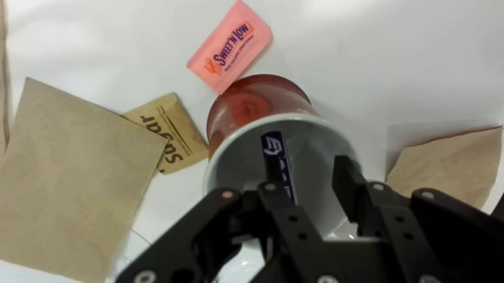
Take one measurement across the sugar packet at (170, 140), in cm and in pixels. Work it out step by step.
Real size ~ 6.3 cm
Edges: (148, 102), (187, 167)
Size in pixels = sqrt((187 - 148)**2 + (167 - 102)**2) = 76 px
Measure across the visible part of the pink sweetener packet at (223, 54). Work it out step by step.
Real size ~ 6.0 cm
Edges: (202, 79), (258, 15)
Size in pixels = sqrt((258 - 202)**2 + (79 - 15)**2) = 85 px
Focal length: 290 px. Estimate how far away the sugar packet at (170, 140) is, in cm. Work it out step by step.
Distance from the camera = focal length * real size / size in pixels = 290 * 6.3 / 76 = 24.0 cm
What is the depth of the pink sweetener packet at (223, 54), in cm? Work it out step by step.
Distance from the camera = focal length * real size / size in pixels = 290 * 6.0 / 85 = 20.5 cm
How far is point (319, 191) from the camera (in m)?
0.202
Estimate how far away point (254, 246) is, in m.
0.177
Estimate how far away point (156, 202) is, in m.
0.262
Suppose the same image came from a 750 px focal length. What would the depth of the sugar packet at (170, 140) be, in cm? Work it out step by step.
Distance from the camera = focal length * real size / size in pixels = 750 * 6.3 / 76 = 62.2 cm
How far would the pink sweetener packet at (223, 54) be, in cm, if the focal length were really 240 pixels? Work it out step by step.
Distance from the camera = focal length * real size / size in pixels = 240 * 6.0 / 85 = 16.9 cm
